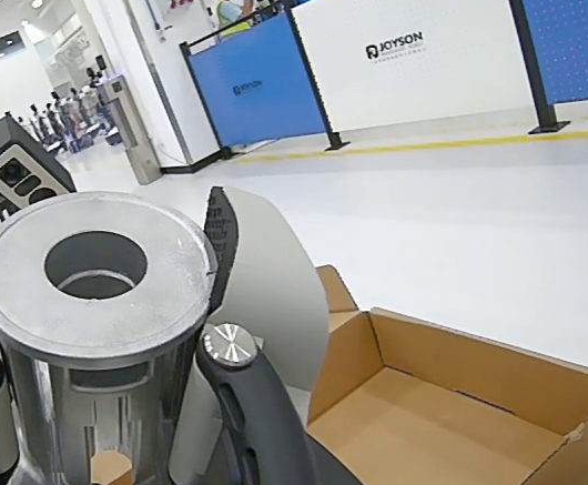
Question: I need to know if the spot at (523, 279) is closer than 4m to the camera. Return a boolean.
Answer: true

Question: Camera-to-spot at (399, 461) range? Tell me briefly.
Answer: Somewhere near 0.49m.

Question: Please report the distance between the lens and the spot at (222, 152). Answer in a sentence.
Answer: Its depth is about 4.51m.

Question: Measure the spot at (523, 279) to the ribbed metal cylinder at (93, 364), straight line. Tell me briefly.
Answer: About 1.97m apart.

